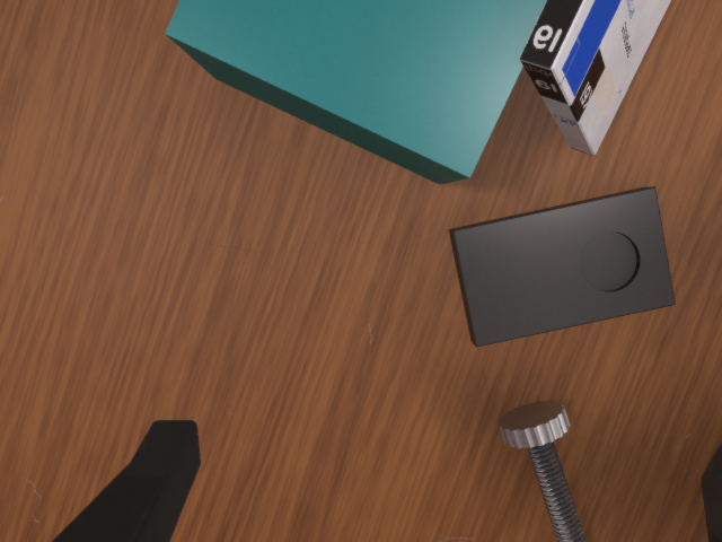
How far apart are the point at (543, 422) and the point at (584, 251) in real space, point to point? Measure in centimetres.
6
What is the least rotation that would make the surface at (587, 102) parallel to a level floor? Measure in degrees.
61
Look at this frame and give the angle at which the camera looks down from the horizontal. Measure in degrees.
84
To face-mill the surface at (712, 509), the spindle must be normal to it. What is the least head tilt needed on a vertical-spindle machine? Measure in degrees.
86
